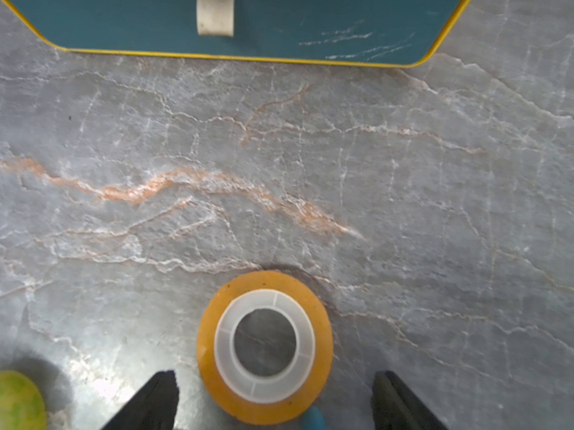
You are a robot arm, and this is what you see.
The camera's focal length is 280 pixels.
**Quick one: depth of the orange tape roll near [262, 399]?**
Roughly 108 mm from the viewpoint.

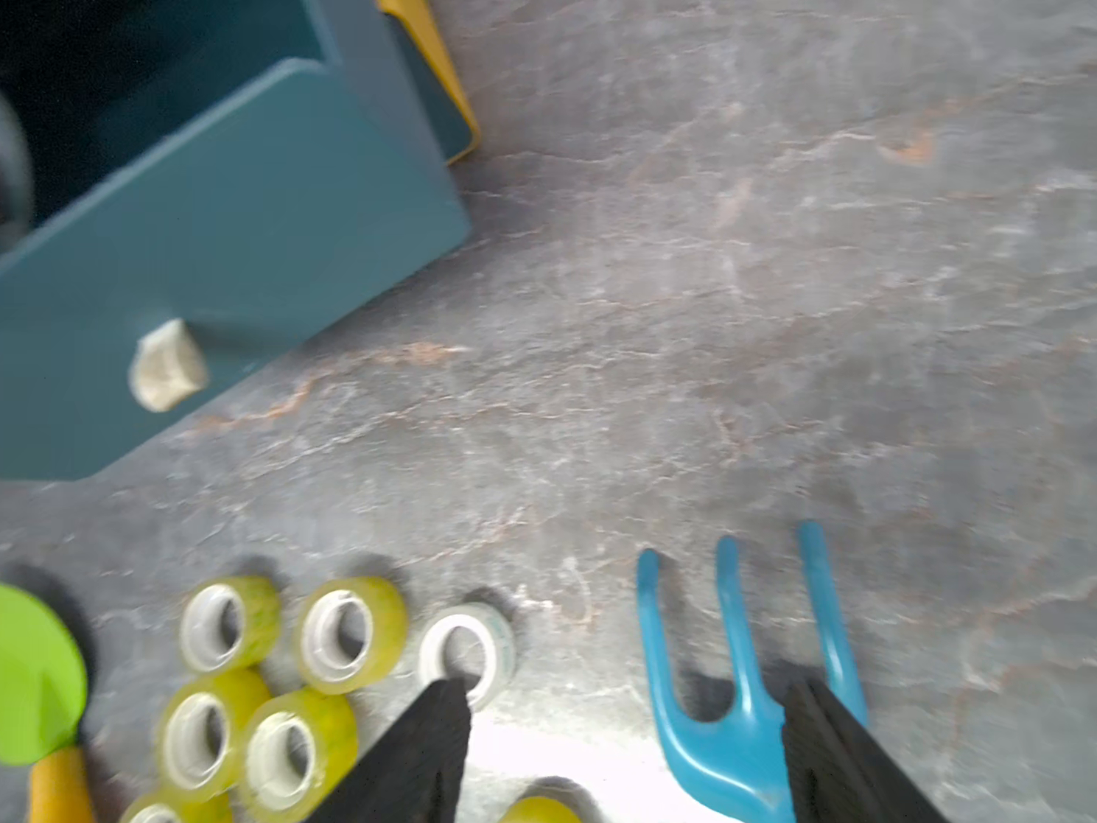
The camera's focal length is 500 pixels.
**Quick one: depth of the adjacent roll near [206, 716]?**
Roughly 237 mm from the viewpoint.

